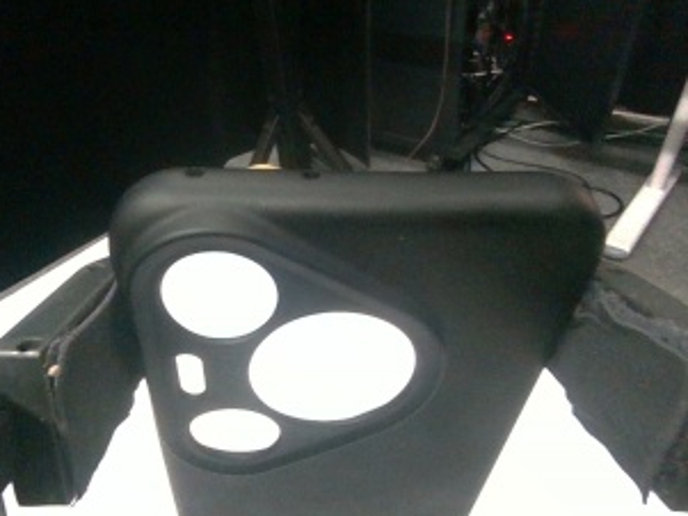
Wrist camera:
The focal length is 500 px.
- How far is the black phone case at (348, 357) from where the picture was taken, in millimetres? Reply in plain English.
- Along the camera's viewing axis, the black phone case at (348, 357) is 83 millimetres out.
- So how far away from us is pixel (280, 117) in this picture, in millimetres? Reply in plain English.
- The camera is separated from pixel (280, 117) by 1542 millimetres.
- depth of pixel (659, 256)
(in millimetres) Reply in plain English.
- The distance between the camera and pixel (659, 256) comes out to 1396 millimetres.
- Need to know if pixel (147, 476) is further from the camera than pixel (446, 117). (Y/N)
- N
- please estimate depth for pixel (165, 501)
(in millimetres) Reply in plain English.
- From the lens, pixel (165, 501) is about 300 millimetres away.
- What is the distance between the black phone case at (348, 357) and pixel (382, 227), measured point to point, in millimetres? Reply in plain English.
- The black phone case at (348, 357) and pixel (382, 227) sit about 24 millimetres from each other.
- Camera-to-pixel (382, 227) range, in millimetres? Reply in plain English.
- In this image, the depth of pixel (382, 227) is roughly 73 millimetres.
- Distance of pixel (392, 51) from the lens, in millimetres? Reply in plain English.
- Looking through the camera, pixel (392, 51) is about 1454 millimetres away.
